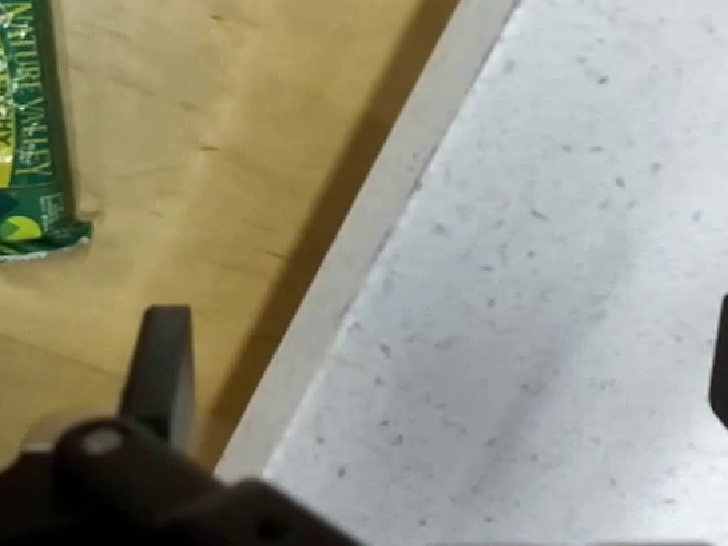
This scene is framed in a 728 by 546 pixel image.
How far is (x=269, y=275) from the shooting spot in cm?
38.4

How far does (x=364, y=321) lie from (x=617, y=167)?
0.217 feet

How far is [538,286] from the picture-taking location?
231 mm

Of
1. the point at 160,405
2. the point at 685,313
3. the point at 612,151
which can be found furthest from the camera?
the point at 685,313

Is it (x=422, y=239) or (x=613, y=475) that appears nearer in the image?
(x=422, y=239)

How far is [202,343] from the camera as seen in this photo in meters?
0.391

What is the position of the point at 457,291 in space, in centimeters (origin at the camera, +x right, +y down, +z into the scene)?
(2.1, 0.4, 22.7)

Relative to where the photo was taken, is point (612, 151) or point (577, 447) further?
point (577, 447)

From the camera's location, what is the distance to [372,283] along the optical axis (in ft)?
0.732

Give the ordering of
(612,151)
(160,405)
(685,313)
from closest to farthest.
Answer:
(160,405) < (612,151) < (685,313)

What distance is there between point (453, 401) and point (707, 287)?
0.065 metres

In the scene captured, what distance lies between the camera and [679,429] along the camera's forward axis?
0.835 ft

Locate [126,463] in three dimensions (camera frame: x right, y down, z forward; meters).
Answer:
(-0.026, 0.021, 0.107)

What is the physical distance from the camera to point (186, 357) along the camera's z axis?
0.141 meters

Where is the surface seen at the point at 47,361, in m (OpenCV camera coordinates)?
(-0.125, 0.035, 0.376)

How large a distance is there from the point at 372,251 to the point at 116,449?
12.2 centimetres

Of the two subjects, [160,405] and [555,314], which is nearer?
[160,405]

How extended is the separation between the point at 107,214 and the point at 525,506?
0.193 meters

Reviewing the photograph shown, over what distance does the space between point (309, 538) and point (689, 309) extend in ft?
0.566

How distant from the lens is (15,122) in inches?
12.57

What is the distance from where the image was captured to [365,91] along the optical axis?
0.361 meters

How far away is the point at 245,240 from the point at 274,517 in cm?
28.9

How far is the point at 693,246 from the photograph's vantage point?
0.767 feet
